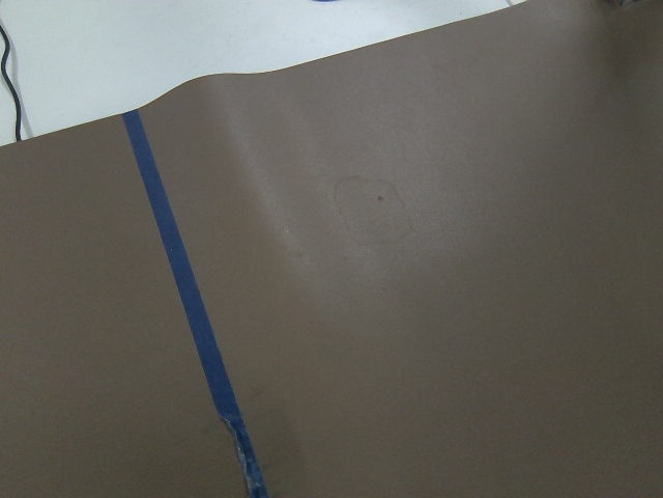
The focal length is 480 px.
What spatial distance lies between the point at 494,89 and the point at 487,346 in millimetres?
181

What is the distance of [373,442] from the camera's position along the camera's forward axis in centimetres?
23.0

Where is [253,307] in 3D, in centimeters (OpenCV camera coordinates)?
(-4.2, 2.9, 25.5)

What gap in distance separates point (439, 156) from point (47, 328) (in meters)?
0.242

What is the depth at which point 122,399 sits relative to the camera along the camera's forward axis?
232 millimetres

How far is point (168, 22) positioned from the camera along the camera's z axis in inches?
19.09

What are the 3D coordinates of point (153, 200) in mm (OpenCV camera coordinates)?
(-103, -29, 278)

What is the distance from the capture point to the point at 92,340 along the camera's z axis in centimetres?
24.3

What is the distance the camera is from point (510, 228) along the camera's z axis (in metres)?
0.285

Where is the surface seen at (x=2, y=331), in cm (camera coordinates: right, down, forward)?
(-16.6, 4.0, 24.2)

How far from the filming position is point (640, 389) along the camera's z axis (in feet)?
0.812

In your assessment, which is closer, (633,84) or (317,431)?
(317,431)

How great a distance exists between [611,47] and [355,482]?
0.351 meters

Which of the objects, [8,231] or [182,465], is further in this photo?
[8,231]

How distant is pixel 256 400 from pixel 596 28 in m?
0.362

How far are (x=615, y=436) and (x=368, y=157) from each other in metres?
0.201

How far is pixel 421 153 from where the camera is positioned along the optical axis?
0.305m

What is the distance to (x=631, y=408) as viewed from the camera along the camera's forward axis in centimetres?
24.3

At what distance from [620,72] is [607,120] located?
0.050 meters

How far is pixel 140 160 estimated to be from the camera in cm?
28.8

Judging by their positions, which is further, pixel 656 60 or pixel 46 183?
pixel 656 60

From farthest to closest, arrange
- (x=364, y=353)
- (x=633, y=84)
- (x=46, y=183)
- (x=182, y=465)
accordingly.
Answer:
(x=633, y=84), (x=46, y=183), (x=364, y=353), (x=182, y=465)

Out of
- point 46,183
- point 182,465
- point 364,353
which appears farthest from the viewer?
point 46,183
